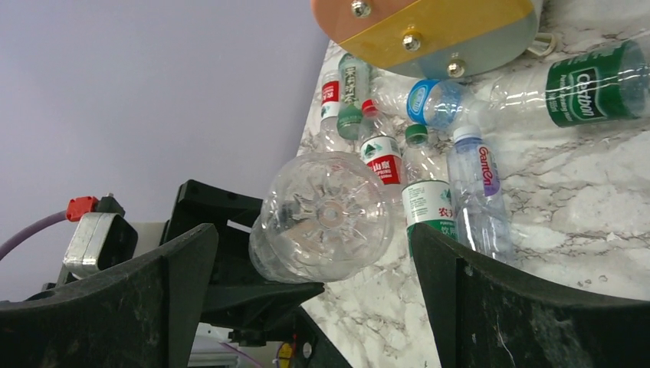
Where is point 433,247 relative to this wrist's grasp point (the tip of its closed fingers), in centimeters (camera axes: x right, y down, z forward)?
(4.5, 0.3, -3.0)

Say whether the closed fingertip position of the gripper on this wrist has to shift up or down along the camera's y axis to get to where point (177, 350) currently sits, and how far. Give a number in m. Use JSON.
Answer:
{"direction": "down", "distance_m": 0.036}

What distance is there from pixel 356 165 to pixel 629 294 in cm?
27.9

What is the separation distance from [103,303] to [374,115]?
54.9 cm

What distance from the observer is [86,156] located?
73.3 centimetres

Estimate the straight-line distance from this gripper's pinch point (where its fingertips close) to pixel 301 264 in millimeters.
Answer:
28

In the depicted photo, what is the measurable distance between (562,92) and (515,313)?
0.311 m

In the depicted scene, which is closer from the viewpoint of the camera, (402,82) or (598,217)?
(598,217)

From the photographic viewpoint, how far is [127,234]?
24.5 centimetres

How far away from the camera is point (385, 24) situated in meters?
0.369

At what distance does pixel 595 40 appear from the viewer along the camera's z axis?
339 mm

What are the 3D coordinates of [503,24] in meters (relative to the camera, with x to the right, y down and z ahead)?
(0.174, -0.160, 0.323)

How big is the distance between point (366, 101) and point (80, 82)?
0.617 meters

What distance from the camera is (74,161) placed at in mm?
724

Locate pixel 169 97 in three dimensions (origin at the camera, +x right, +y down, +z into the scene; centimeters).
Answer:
(-37.8, -21.2, 79.2)

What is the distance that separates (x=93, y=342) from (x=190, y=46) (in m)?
0.862

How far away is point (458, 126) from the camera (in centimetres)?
42.6

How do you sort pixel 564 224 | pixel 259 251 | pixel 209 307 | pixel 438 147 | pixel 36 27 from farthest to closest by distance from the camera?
pixel 36 27 → pixel 438 147 → pixel 564 224 → pixel 209 307 → pixel 259 251

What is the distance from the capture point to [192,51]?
800 mm

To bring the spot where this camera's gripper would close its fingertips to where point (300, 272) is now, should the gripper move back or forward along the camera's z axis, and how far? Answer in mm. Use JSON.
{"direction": "forward", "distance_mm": 22}

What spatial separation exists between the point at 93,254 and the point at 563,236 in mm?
401

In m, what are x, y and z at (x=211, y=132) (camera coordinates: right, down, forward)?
(-0.298, -0.138, 0.848)

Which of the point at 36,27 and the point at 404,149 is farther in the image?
the point at 36,27

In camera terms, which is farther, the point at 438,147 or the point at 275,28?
the point at 275,28

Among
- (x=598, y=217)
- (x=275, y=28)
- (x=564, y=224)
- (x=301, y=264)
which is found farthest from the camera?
(x=275, y=28)

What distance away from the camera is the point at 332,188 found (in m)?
0.166

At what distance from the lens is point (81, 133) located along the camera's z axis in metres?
0.722
